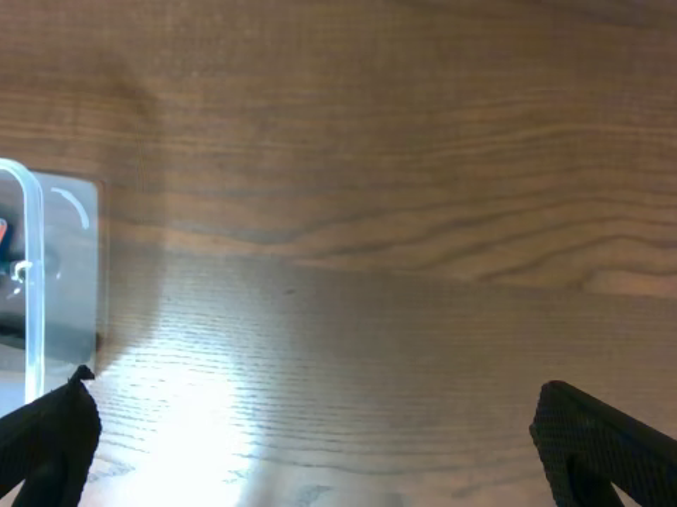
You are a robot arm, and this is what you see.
The range from the camera to the spot at 117,149 is 0.333 metres.
The range from the camera to the spot at 239,451 is 0.366 metres.
The spot at 117,395 appears at a camera distance of 0.358 metres.
The spot at 528,435 sits 0.370 metres from the camera.
